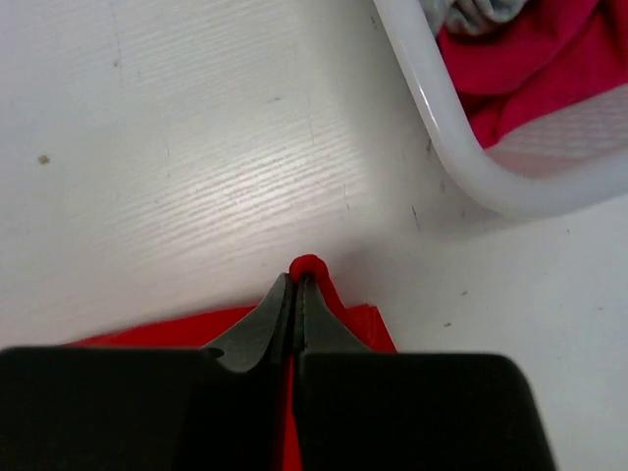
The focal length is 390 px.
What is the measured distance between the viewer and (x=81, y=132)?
230 mm

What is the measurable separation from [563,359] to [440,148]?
0.620ft

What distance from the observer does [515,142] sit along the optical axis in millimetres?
190

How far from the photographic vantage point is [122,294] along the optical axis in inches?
9.30

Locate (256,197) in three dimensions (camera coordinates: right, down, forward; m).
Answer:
(-0.035, -0.026, 0.232)

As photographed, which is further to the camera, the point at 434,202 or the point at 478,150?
the point at 434,202

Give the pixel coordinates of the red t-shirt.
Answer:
(309, 263)

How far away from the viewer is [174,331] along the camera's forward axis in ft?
0.77

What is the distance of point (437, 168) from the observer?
231 mm

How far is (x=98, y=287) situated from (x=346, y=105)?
18.8 centimetres

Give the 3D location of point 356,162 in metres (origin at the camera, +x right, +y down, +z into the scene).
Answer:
(0.025, -0.047, 0.231)

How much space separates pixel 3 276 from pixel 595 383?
0.38 metres

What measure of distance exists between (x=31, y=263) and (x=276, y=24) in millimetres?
209

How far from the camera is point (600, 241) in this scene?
0.23 m

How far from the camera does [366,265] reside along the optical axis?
23.5 centimetres

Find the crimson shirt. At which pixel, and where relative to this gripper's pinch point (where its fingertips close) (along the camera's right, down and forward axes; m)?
(530, 69), offset (0.100, -0.091, 0.015)

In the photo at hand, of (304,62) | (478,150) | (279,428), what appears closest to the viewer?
(279,428)

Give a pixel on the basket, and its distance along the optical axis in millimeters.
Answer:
(442, 137), 129 millimeters

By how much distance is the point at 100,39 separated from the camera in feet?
0.74
